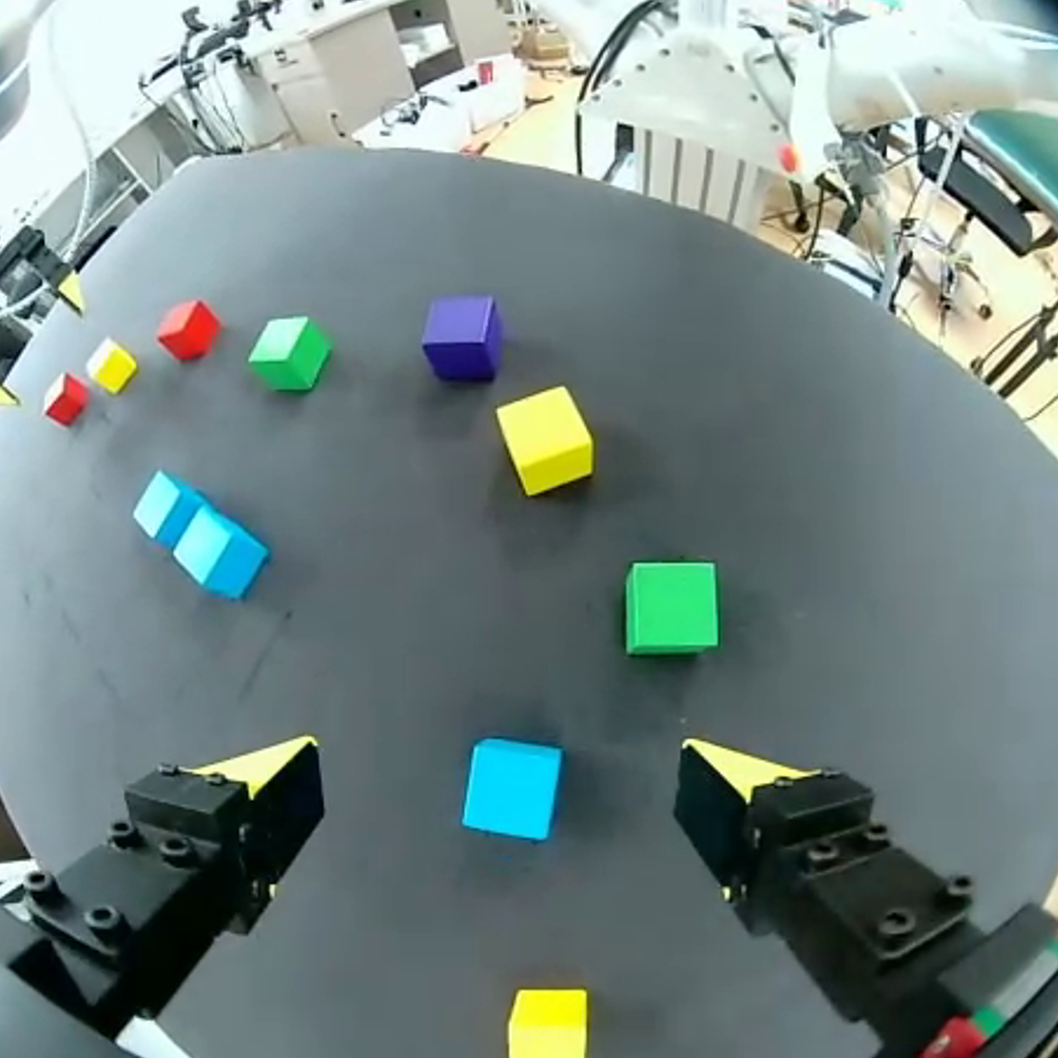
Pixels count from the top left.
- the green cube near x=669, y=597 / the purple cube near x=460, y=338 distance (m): 0.144
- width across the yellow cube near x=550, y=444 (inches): 1.3
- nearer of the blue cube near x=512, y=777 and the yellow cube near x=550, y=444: blue cube
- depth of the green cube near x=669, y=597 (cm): 16.8
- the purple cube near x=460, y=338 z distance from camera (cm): 20.8
